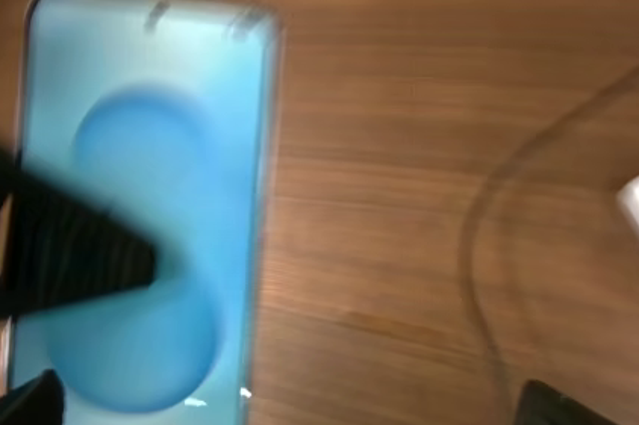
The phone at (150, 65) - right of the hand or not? Nope.
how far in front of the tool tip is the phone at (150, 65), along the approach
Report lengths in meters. 0.066 meters.
